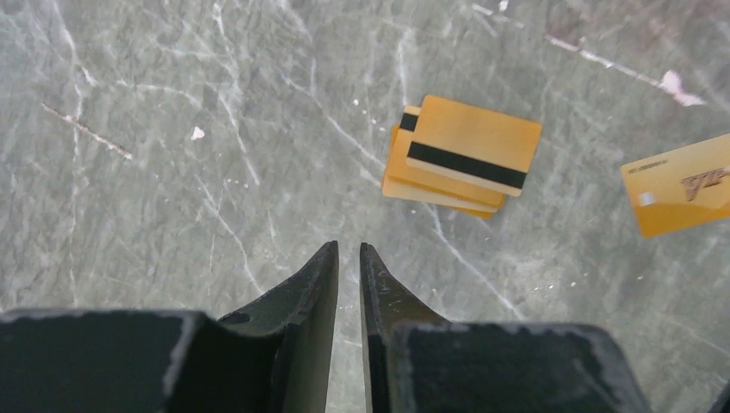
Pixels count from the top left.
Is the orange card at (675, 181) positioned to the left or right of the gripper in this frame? Right.
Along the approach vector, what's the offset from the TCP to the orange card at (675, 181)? ~9.7 cm.
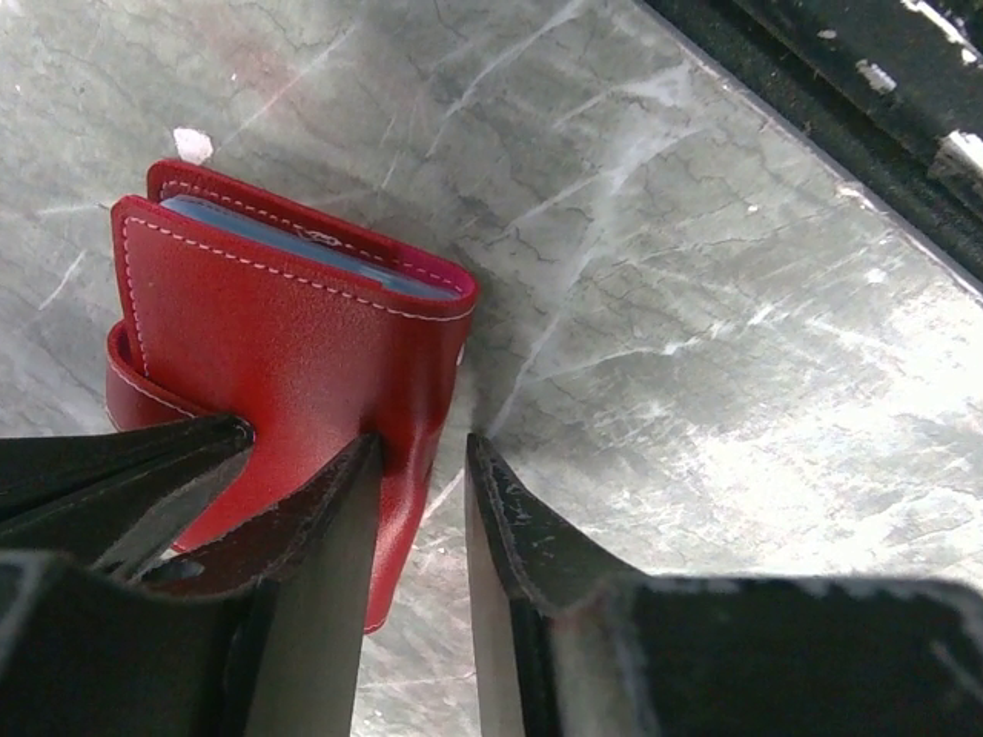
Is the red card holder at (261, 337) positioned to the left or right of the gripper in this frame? Left.
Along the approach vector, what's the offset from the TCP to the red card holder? ~1.1 cm.
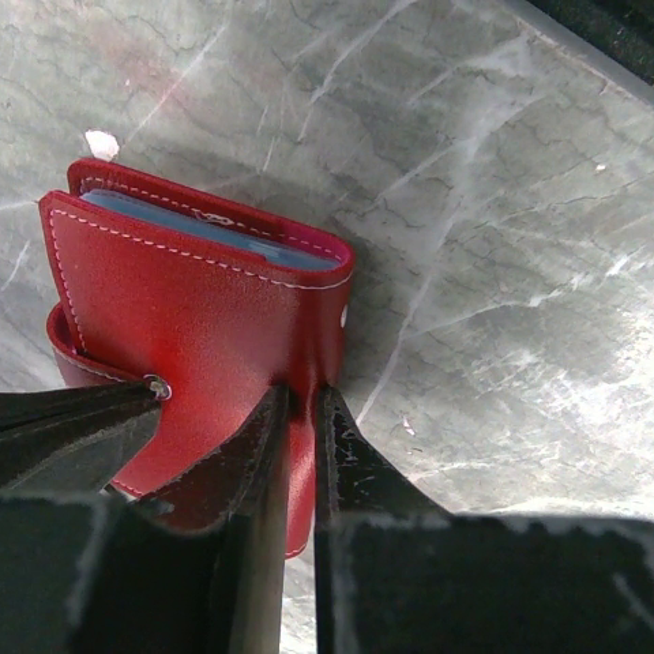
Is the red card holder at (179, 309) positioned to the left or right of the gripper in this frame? Left.
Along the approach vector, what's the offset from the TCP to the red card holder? ~0.9 cm.
